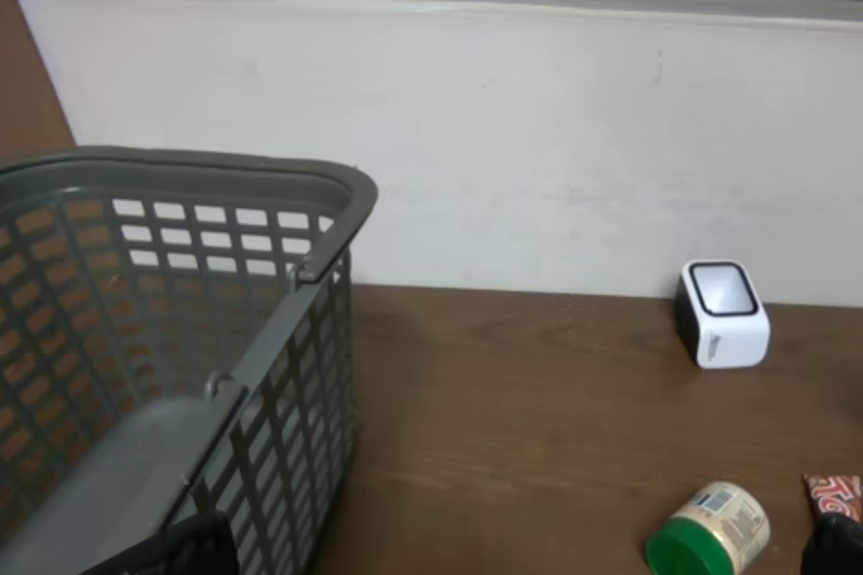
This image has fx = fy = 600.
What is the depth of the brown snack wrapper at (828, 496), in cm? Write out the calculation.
Actual size ≈ 4.8 cm
Edge pixels: (809, 496), (861, 498)
Size in the image = √((861 − 809)² + (498 − 496)²) = 52 px
Depth = focal length × actual size ÷ size in the image = 600 × 4.8 ÷ 52 = 55.4 cm
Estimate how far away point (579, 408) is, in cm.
65.5
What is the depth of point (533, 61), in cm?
66.3
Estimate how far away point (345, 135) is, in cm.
71.6
